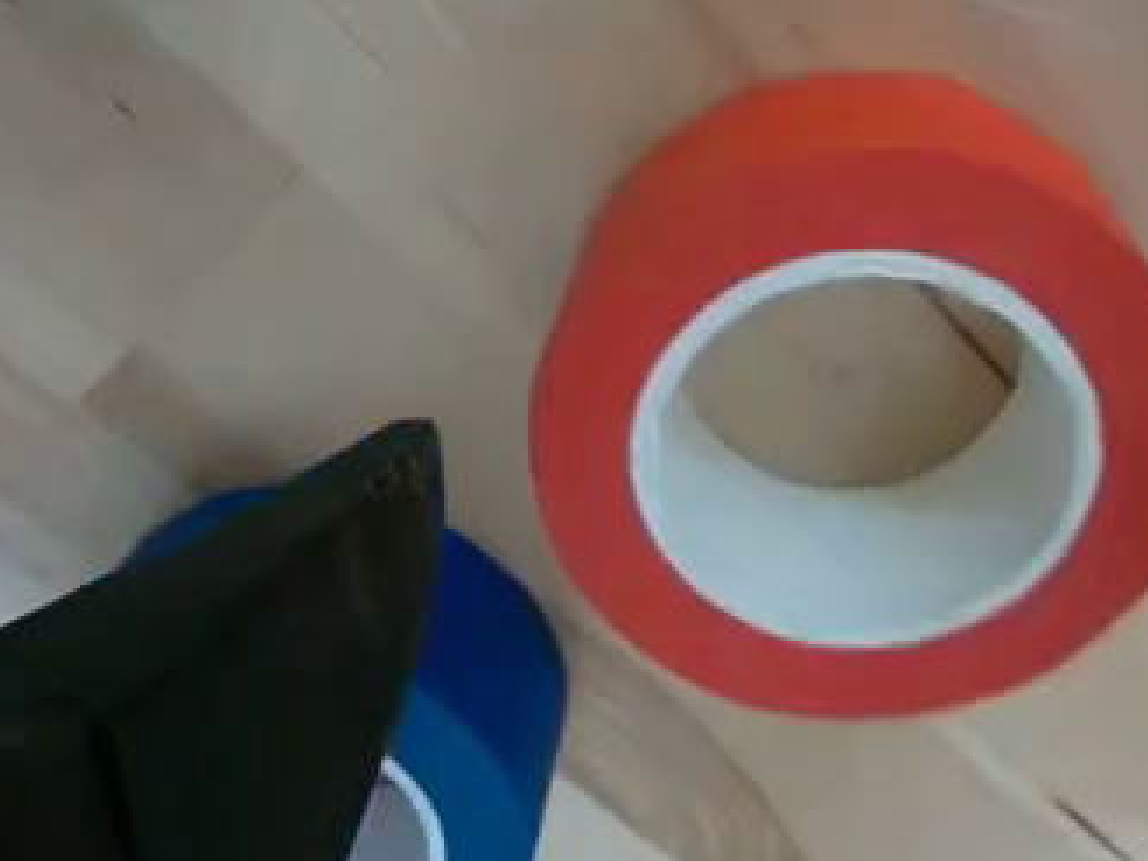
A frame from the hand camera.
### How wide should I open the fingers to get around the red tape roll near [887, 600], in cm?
I'd put it at 6.1 cm.

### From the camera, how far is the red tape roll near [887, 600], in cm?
Somewhere near 12.0 cm.

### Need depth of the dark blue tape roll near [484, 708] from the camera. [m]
Estimated at 0.124 m.

